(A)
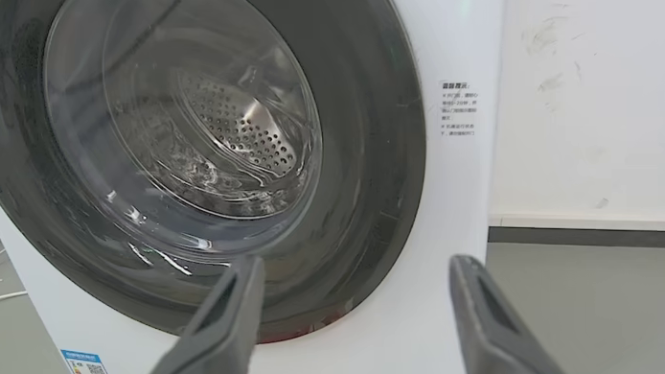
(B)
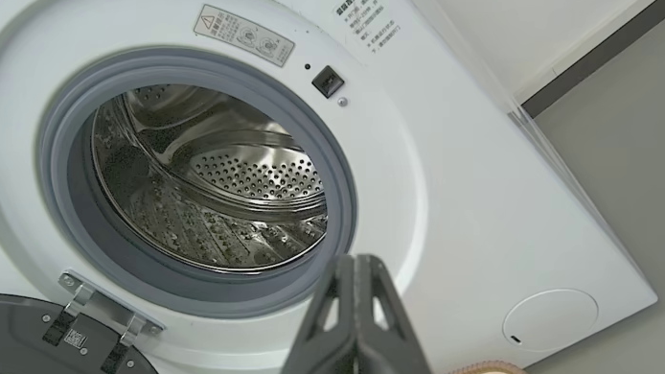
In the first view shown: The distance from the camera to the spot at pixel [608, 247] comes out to 104.7 cm.
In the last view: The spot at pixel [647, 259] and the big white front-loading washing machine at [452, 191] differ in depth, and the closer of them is the big white front-loading washing machine at [452, 191].
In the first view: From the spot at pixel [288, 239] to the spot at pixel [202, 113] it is 16.5 cm.
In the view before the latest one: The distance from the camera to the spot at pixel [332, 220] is 46.9 cm.
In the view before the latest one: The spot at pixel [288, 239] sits 50.9 cm from the camera.
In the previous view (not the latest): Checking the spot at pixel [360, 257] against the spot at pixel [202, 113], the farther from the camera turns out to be the spot at pixel [202, 113].
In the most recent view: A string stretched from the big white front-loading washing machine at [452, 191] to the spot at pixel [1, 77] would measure 44.0 cm.
